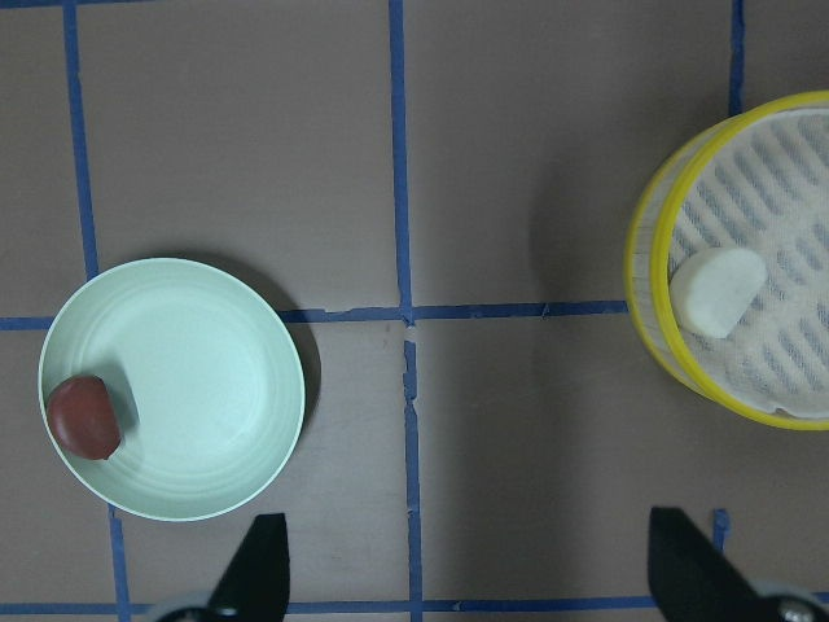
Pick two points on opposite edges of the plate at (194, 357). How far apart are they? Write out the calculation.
Physical size ≈ 19.9 cm
Edges: (171, 259), (171, 520)
Apparent size = 520 − 259 = 261 px
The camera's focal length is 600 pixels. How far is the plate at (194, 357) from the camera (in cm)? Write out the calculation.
Depth = focal length × physical size ÷ apparent size = 600 × 19.9 ÷ 261 = 45.7 cm
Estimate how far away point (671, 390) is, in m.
0.47
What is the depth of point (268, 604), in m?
0.13
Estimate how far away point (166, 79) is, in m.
0.45
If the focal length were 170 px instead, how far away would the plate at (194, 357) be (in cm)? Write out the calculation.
Depth = focal length × physical size ÷ apparent size = 170 × 19.9 ÷ 261 = 13.0 cm
